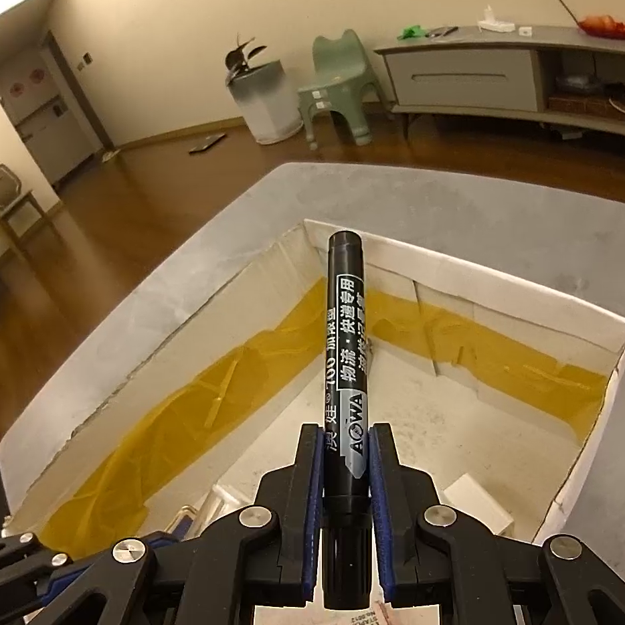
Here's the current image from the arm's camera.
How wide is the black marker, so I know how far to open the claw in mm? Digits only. 12
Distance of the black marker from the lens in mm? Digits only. 106
